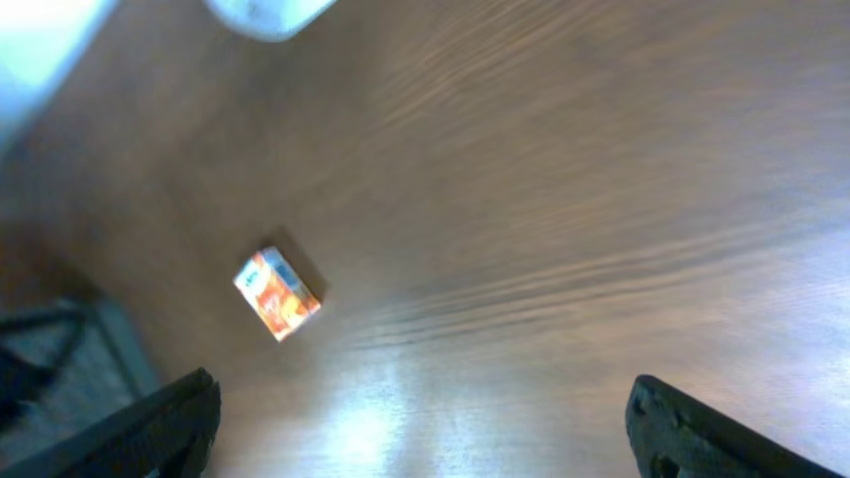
Measured along the approach axis, the fingertips are short of the small orange tissue pack by 27.3 centimeters.
